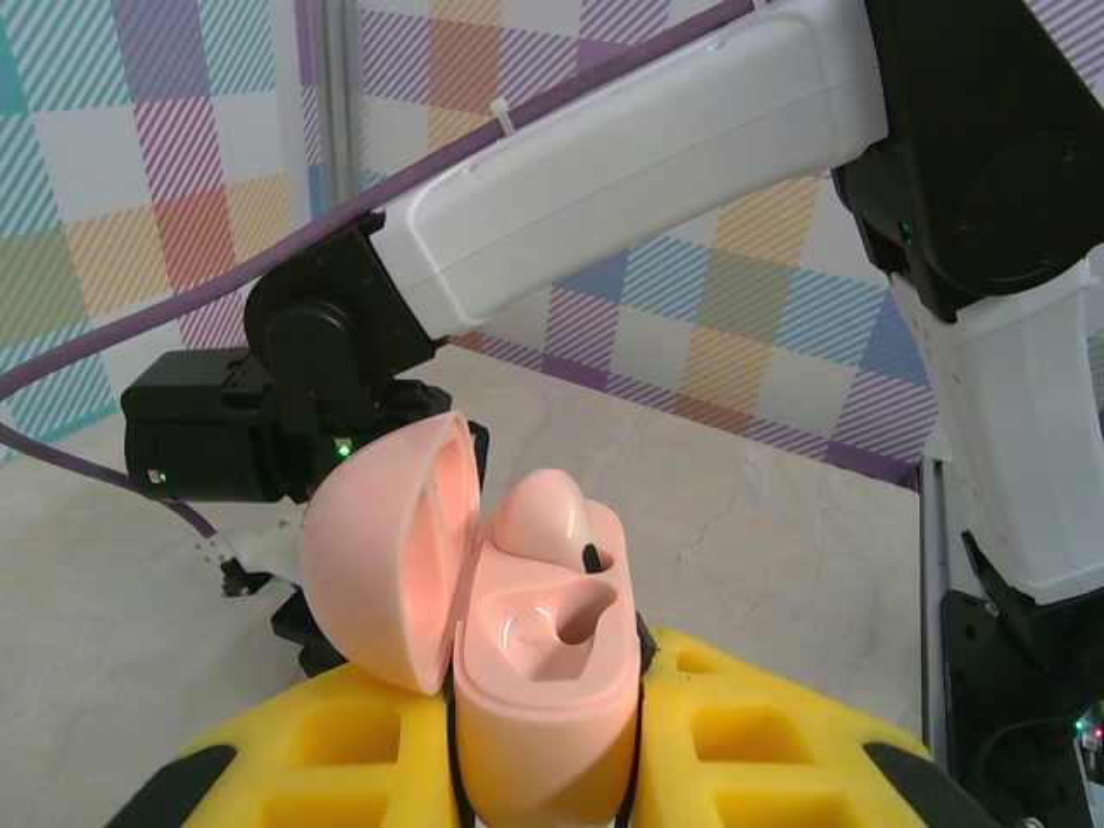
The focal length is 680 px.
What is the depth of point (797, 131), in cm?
22.6
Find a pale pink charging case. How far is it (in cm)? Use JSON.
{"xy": [533, 725], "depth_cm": 6.3}
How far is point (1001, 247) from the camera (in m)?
0.231
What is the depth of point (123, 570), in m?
0.475
